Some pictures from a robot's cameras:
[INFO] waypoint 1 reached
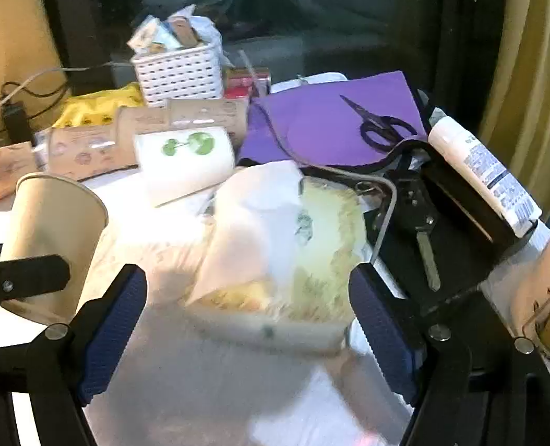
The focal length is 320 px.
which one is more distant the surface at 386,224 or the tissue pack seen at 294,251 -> The surface at 386,224
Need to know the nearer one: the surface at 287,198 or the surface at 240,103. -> The surface at 287,198
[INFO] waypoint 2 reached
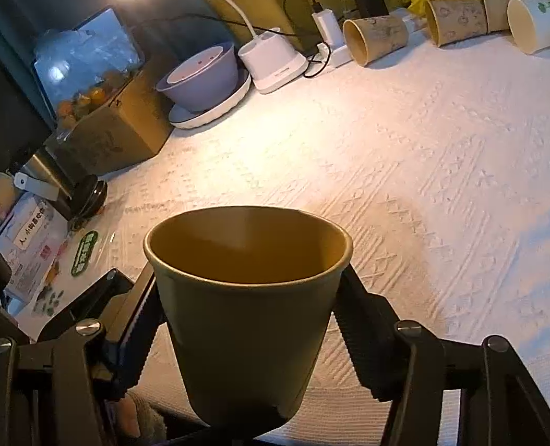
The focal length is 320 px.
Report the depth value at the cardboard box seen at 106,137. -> 20.1 inches
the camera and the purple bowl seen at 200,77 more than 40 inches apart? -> No
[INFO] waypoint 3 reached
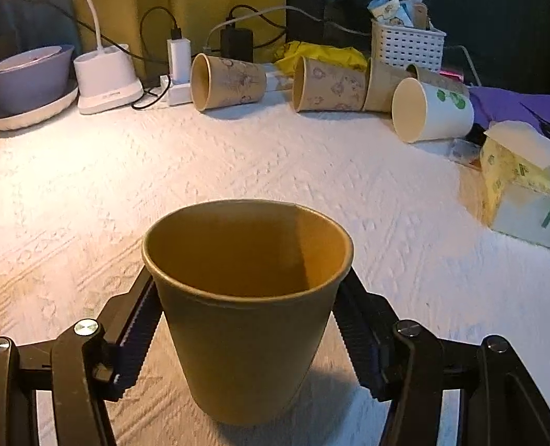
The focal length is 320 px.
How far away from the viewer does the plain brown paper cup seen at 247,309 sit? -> 3.0 inches
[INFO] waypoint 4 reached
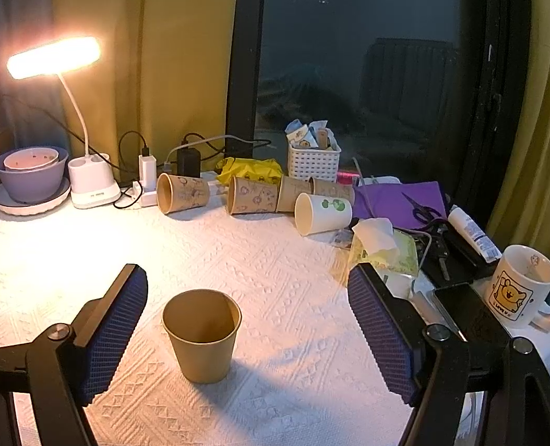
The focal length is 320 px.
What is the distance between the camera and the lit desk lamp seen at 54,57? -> 13.6 inches
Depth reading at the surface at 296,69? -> 27.1 inches
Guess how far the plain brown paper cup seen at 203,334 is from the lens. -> 12.1 inches
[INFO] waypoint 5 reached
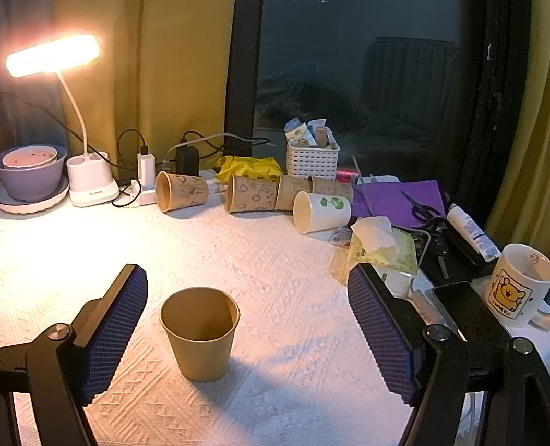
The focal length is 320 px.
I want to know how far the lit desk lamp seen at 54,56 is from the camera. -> 13.6 inches
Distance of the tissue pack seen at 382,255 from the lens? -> 15.6 inches
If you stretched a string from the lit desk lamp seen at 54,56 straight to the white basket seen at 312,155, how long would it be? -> 19.4 inches
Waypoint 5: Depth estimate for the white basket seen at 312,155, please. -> 24.0 inches
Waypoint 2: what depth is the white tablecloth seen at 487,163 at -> 9.1 inches
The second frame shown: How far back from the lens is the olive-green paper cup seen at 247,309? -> 3.1 inches
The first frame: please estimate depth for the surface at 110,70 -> 16.3 inches
